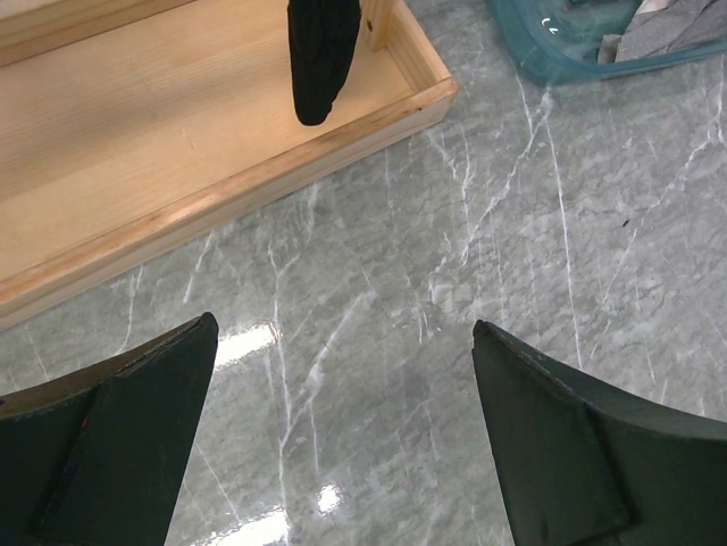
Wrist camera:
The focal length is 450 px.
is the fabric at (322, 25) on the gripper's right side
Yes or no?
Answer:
no
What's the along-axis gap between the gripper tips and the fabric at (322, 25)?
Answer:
0.179 m
